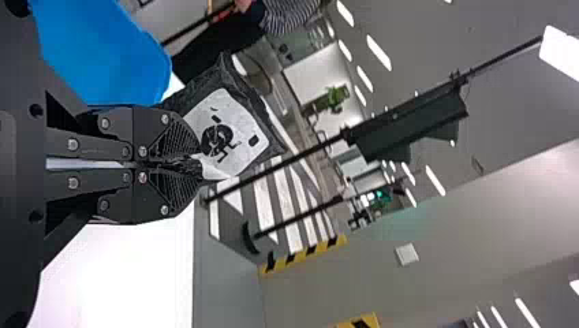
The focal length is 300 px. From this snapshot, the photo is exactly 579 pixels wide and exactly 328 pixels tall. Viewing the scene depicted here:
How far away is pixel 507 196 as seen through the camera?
6.601 feet

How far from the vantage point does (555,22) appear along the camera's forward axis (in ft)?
6.562

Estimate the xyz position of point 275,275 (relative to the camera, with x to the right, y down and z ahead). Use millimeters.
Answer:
(-154, 916, 2404)

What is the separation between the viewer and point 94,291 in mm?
345

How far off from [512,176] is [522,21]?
48.47 inches

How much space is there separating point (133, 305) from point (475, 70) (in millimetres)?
2064

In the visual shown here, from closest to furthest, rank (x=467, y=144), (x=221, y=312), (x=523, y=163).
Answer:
(x=221, y=312) < (x=523, y=163) < (x=467, y=144)

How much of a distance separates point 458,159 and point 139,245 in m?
5.157

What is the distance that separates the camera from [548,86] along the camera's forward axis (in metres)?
2.273

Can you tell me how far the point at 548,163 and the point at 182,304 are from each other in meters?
2.490

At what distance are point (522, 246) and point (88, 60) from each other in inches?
90.61

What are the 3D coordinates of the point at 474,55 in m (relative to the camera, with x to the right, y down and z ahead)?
(1.898, -1.130, 3.095)

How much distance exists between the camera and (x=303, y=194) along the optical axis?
5.653m

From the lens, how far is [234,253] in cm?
226.9

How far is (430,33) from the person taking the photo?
3799 mm

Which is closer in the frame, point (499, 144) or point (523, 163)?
point (523, 163)

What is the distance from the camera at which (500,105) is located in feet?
9.886

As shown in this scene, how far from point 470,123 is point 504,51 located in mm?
1374

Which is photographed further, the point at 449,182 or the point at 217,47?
the point at 449,182

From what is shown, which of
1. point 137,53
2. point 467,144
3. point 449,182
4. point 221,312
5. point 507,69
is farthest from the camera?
point 449,182

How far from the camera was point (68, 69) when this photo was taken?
1.612 feet

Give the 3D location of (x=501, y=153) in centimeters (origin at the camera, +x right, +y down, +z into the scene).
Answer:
(240.2, -10.3, 340.2)

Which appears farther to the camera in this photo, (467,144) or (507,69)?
(467,144)
